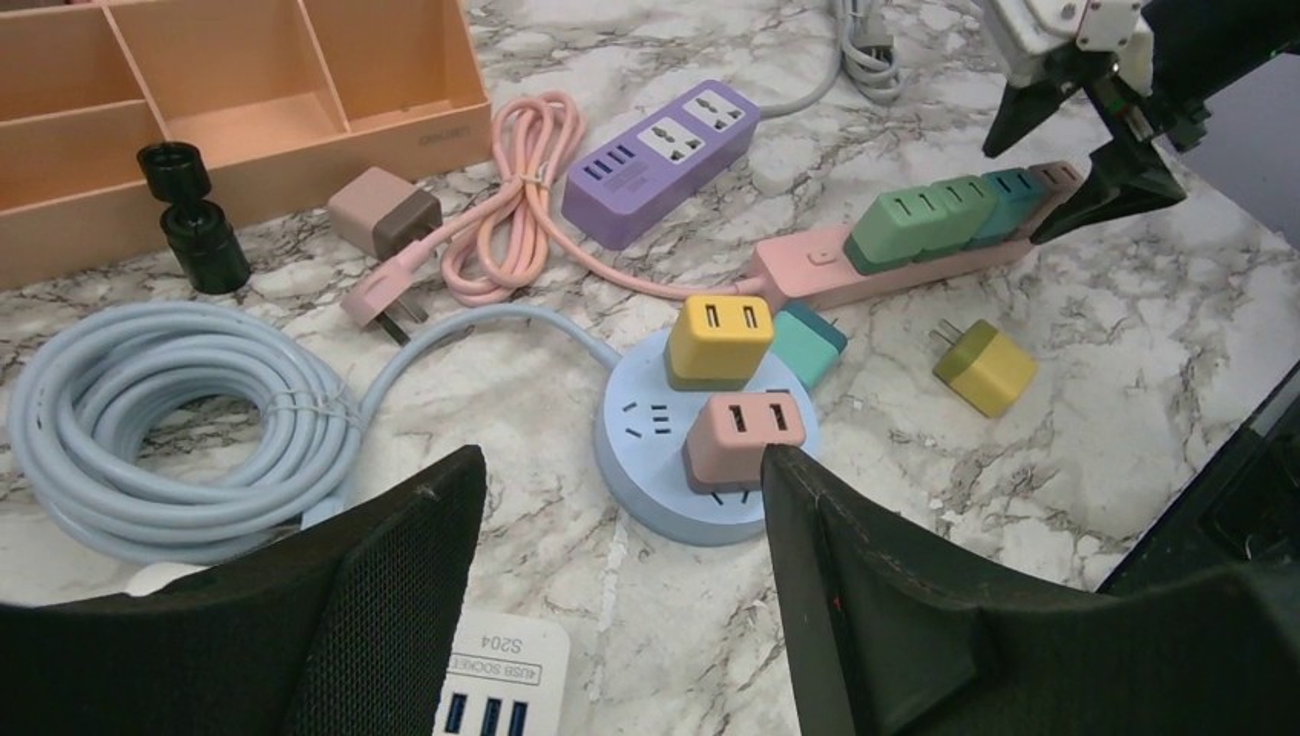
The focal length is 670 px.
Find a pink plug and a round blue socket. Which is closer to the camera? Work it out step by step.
Pink plug: pixel (747, 437), depth ≈ 26.5 cm
Round blue socket: pixel (652, 499), depth ≈ 29.3 cm
Depths: 26.5 < 29.3
Closer: pink plug
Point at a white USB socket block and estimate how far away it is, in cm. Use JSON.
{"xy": [498, 683], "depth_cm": 24.0}
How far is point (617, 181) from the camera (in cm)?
39.2
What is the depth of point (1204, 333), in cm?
48.4
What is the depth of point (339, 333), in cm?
33.5
